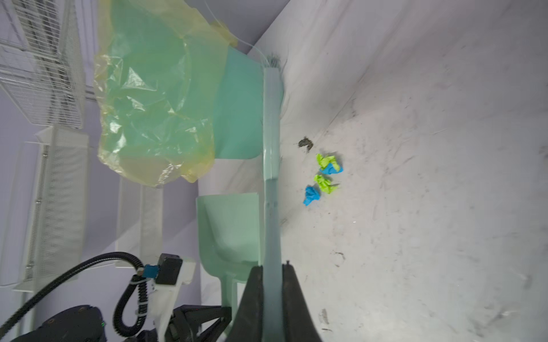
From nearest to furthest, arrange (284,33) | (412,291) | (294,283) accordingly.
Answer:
(294,283) → (412,291) → (284,33)

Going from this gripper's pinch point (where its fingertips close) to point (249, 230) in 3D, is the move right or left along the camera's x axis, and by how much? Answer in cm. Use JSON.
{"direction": "left", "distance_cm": 3.3}

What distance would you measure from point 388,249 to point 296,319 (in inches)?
8.25

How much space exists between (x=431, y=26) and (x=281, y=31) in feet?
0.873

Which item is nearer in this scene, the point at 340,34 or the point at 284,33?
the point at 340,34

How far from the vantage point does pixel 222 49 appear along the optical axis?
0.270 meters

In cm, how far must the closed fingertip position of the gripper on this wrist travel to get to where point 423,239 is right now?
19.2

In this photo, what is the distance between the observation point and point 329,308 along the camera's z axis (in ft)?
0.908

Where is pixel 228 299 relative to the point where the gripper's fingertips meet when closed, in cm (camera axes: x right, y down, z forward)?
(-6.6, 15.3, 21.6)

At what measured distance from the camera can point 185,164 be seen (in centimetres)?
29.6

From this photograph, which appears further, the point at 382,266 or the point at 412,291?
the point at 382,266

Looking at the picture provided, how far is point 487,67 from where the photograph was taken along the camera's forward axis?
0.170 metres

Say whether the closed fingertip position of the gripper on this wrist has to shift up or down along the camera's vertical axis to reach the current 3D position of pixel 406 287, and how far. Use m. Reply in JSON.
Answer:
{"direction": "down", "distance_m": 0.074}

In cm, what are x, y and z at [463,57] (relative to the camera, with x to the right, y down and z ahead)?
(18.4, -9.6, 18.3)

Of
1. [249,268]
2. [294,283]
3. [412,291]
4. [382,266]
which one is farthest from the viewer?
[249,268]

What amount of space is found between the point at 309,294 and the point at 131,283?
0.822 ft

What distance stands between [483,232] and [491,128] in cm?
8.5

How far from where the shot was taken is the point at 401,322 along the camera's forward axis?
0.687 feet

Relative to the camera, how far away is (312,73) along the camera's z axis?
0.325 m

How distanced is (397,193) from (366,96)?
0.121 metres

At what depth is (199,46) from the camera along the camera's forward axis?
240 mm

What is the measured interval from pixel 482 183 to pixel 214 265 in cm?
37.0

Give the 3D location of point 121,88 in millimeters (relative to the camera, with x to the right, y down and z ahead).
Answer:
(-161, -78, 207)

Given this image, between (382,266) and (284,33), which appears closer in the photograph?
(382,266)

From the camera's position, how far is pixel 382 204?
0.230 metres

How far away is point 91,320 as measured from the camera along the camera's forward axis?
19.9 centimetres

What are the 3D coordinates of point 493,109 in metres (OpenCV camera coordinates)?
(0.193, -0.045, 0.166)
